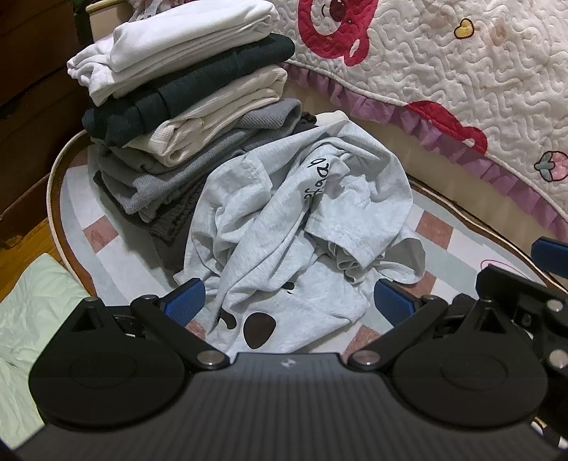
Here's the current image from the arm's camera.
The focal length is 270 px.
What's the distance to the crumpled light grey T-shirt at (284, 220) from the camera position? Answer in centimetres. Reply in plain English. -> In camera coordinates, the crumpled light grey T-shirt at (284, 220) has a depth of 28.3 centimetres.
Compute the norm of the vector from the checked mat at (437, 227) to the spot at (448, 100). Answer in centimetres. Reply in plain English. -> Straight-line distance, the checked mat at (437, 227) to the spot at (448, 100): 22.6 centimetres.
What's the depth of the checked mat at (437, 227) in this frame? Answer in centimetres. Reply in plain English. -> In camera coordinates, the checked mat at (437, 227) has a depth of 43.0 centimetres.
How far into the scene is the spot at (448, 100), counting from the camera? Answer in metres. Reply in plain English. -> The camera sees the spot at (448, 100) at a depth of 0.356 metres.
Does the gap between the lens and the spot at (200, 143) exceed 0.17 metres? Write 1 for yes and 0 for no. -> 1
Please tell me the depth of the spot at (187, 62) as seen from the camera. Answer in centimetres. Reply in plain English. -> Seen from the camera, the spot at (187, 62) lies at a depth of 22.6 centimetres.
